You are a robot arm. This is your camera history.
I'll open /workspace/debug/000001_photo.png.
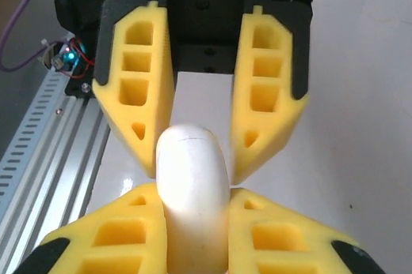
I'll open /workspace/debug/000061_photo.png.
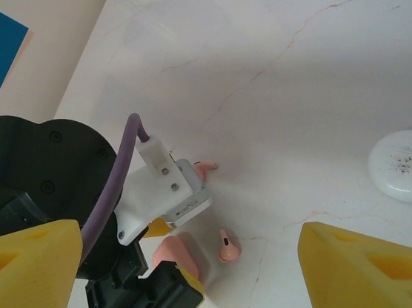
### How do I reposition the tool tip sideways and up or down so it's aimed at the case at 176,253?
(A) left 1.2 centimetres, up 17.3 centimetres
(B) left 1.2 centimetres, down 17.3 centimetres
B

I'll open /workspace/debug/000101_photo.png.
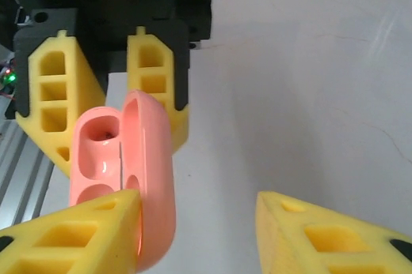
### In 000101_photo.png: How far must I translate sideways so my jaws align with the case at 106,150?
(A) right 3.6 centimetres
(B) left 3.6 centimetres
B

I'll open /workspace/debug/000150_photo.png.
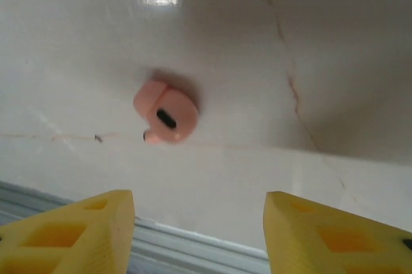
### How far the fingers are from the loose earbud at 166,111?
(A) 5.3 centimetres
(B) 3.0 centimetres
B

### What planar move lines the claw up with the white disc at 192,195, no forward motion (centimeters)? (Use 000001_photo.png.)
Left 0.2 centimetres, up 1.6 centimetres

